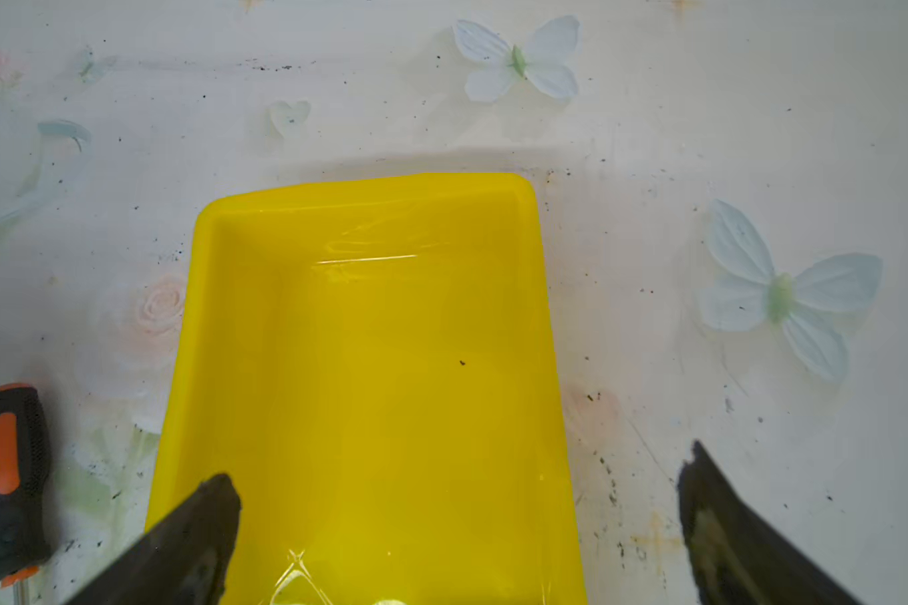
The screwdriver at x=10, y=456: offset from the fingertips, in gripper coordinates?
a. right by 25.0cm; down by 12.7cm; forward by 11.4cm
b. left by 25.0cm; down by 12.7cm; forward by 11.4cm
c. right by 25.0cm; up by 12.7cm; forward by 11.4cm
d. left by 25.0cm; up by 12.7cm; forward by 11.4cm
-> b
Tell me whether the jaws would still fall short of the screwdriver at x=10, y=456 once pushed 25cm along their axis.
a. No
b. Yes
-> a
